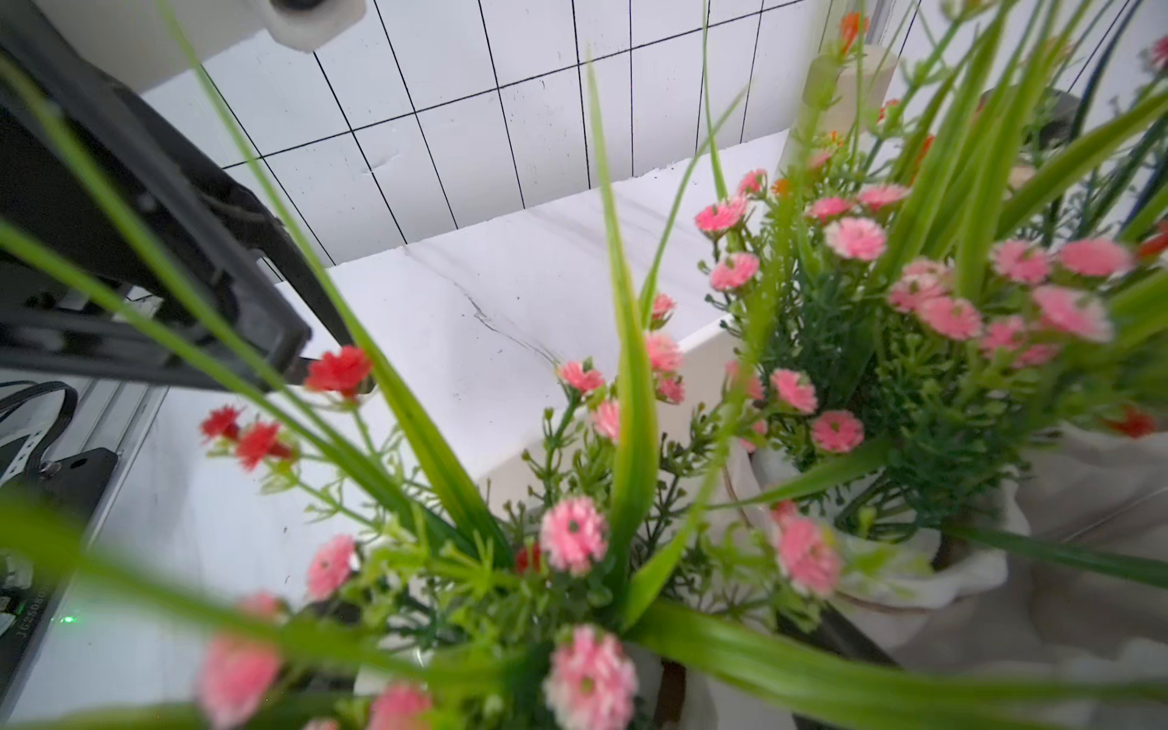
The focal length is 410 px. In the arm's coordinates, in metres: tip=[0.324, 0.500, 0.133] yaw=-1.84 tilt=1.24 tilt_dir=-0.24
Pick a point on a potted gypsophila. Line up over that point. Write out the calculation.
Potted gypsophila: pixel (955, 338)
Going straight down, the gripper lands at: (569, 597)
Offset right in the picture ~ 0.083 m
Offset up in the picture ~ 0.031 m
Picture right, in the arm's axes = (cos(yaw), sin(yaw)) = (cos(-1.84), sin(-1.84)) = (-0.266, -0.964)
Picture up, in the arm's axes = (-sin(yaw), cos(yaw)) = (0.964, -0.266)
Move = offset right * picture right + offset up * picture up = 0.083 * (-0.266, -0.964) + 0.031 * (0.964, -0.266) = (0.008, -0.088) m
New position = tip + move = (0.324, 0.500) + (0.008, -0.088) = (0.332, 0.412) m
Distance to move = sqrt(0.008**2 + (-0.088)**2) = 0.088 m
Lined up before moving (within 0.02 m)? 0.088 >= 0.02, so no
